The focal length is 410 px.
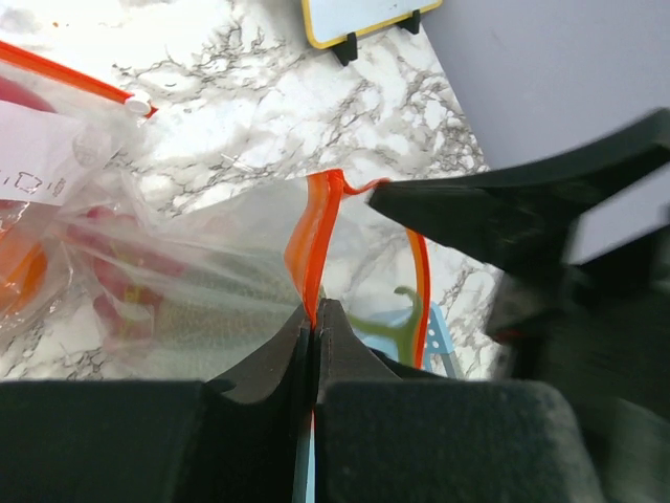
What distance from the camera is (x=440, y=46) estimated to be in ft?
2.20

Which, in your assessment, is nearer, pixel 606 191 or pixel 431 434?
pixel 431 434

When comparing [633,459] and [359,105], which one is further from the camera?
[359,105]

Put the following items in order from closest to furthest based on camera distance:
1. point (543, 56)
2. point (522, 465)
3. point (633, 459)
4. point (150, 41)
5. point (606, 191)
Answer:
point (522, 465), point (633, 459), point (606, 191), point (150, 41), point (543, 56)

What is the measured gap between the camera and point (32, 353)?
0.31 metres

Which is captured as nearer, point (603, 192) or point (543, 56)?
point (603, 192)

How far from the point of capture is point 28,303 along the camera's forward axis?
1.009 ft

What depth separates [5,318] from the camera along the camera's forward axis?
29.9 centimetres

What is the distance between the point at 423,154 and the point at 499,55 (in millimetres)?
206

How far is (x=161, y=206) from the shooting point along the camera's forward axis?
0.38 m

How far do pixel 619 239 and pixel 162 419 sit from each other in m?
0.78

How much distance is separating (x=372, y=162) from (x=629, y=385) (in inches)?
17.71

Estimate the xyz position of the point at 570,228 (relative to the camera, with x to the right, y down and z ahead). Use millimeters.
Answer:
(96, -12, 169)

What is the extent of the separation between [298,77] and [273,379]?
1.558 feet

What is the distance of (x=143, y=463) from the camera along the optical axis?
2.9 centimetres

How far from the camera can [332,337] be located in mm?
103

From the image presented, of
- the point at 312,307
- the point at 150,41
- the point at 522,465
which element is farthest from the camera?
the point at 150,41

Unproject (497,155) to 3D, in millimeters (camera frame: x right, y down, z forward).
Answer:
(273, -174, 702)

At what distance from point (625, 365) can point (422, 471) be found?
0.13 meters

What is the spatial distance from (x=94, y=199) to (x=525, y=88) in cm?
60.7

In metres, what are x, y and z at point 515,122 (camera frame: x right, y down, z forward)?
(0.287, -0.219, 0.663)

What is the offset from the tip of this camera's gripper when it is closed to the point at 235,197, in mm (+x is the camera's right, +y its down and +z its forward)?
(-94, -76, 251)

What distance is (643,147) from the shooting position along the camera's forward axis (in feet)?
0.45

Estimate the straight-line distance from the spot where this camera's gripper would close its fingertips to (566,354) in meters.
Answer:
0.09

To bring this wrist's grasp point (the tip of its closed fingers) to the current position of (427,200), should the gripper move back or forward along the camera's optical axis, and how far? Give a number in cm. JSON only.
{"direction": "forward", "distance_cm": 3.8}

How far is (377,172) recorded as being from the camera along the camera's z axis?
1.770 feet

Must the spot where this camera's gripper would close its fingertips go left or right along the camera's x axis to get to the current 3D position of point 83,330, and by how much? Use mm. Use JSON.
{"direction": "left", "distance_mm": 200}
